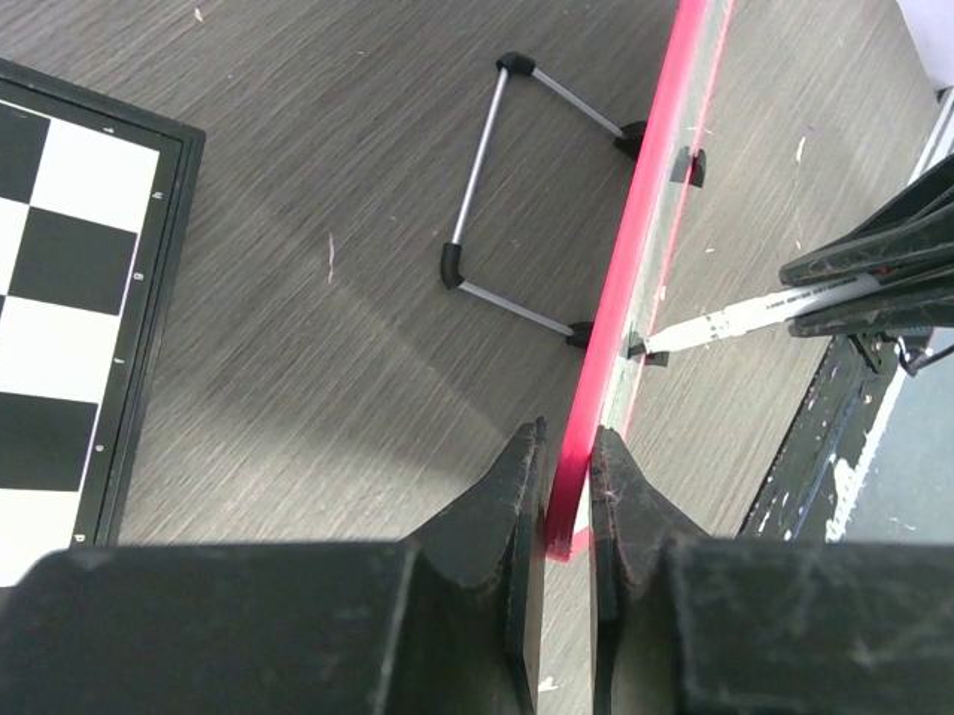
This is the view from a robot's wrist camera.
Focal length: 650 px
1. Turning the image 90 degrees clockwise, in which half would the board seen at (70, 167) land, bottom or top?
top
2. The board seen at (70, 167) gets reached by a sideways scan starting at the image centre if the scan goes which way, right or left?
left
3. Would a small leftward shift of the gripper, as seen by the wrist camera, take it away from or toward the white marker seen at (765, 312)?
away from
